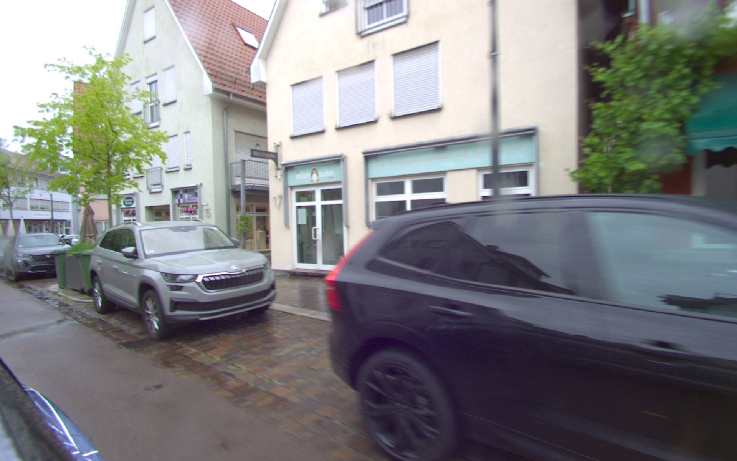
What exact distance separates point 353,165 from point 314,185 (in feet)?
4.60

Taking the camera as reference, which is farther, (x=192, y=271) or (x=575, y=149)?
(x=575, y=149)

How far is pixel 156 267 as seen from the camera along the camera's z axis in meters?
5.24

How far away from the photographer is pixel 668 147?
5052mm

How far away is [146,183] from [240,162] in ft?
16.4

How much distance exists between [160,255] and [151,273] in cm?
62

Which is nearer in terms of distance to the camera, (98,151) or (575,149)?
(575,149)

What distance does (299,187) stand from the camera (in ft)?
35.2

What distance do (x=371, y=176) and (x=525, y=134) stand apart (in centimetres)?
353

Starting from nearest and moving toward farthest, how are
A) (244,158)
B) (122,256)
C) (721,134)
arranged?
1. (721,134)
2. (122,256)
3. (244,158)

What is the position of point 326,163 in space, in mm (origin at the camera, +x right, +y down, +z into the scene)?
(-943, -1648, 9954)

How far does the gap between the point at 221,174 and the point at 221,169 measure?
0.18 m

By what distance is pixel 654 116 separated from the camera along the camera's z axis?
5.24m

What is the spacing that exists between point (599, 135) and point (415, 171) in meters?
3.66

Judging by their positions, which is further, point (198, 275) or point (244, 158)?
point (244, 158)

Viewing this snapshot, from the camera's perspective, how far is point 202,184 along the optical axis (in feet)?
48.4

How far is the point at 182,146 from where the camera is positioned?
15441 millimetres

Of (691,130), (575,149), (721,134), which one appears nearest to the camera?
(721,134)

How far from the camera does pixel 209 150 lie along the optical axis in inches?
571

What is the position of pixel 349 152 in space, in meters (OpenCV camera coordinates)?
(-0.34, -1.87, 9.61)

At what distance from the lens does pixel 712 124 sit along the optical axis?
4.72 m

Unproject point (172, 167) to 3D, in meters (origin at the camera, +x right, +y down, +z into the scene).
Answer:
(-7.91, -2.49, 15.92)

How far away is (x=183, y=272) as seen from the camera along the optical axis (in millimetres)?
5099
